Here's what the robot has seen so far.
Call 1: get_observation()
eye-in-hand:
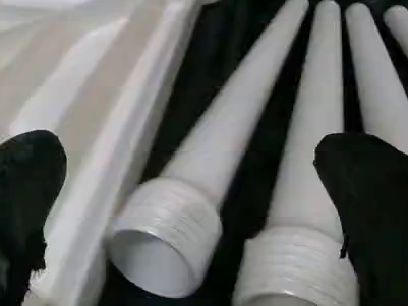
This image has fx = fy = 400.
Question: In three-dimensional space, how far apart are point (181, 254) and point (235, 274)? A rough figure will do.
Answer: ~4 cm

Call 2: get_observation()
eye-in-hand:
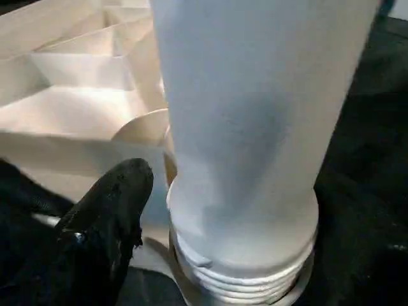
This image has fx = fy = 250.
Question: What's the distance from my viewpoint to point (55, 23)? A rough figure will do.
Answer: ~36 cm

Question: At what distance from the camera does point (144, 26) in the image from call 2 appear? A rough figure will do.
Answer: ~31 cm

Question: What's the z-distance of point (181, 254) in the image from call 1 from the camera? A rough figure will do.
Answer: ~18 cm

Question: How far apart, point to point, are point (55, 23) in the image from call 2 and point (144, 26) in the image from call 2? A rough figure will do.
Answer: ~15 cm

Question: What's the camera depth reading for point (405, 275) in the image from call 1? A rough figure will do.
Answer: ~8 cm

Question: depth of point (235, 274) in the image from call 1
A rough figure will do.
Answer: ~20 cm

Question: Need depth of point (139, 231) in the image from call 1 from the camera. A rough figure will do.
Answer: ~19 cm

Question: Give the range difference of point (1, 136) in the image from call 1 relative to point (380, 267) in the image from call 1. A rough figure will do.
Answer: ~17 cm

